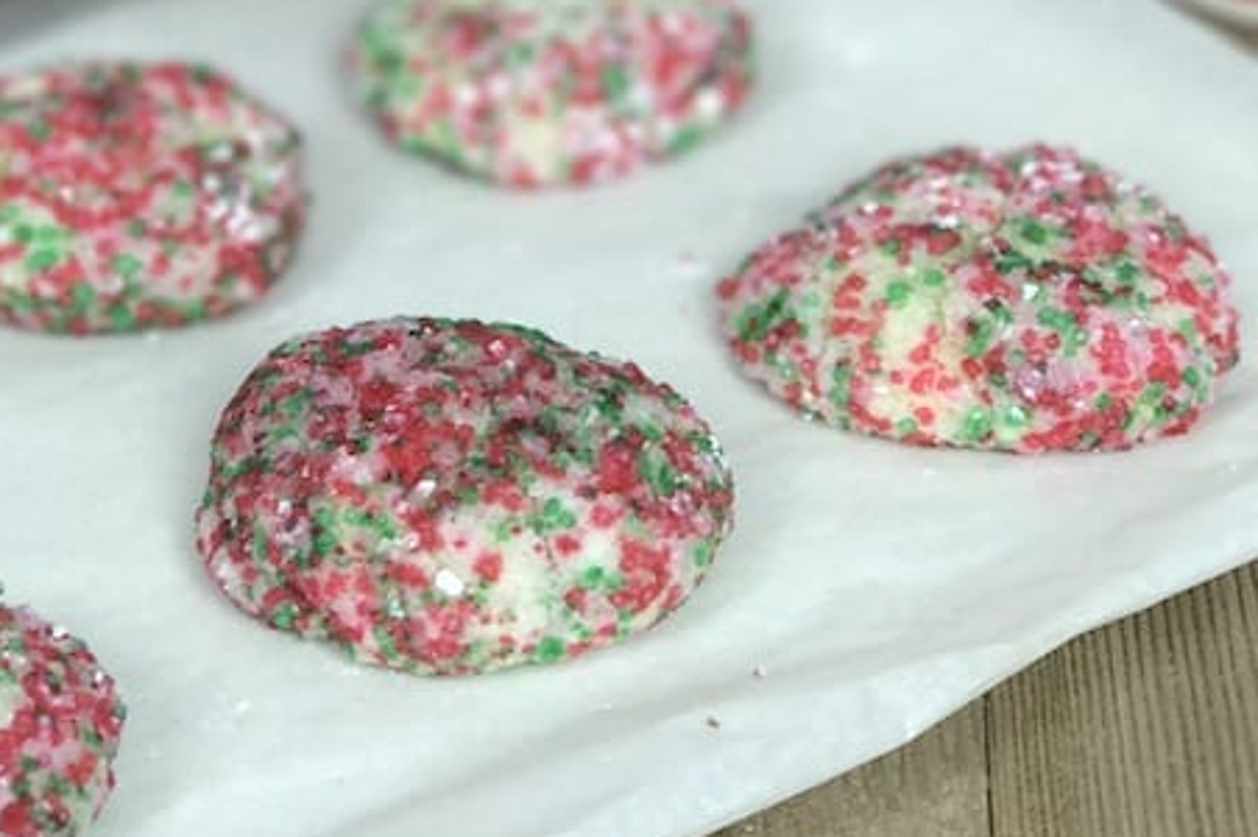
Prompt: how long the cookie with red sprinkles at (x=458, y=495) in real life
Use millimeters. Just the number.
Response: 54

Prompt: depth of the cookie with red sprinkles at (x=458, y=495)
Use millimeters. Just the number.
Response: 417

